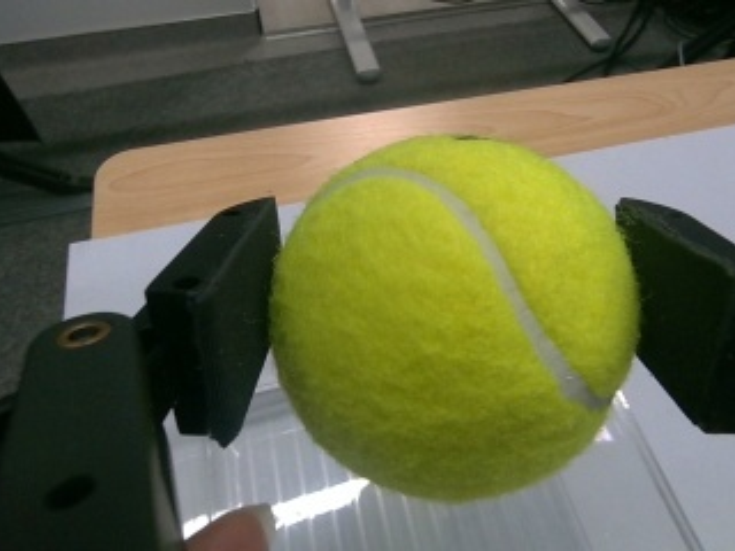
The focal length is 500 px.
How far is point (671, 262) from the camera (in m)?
0.091
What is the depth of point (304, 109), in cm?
136.5
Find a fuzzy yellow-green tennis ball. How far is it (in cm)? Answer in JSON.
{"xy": [455, 315], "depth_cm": 7.6}
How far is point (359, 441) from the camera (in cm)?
8.6
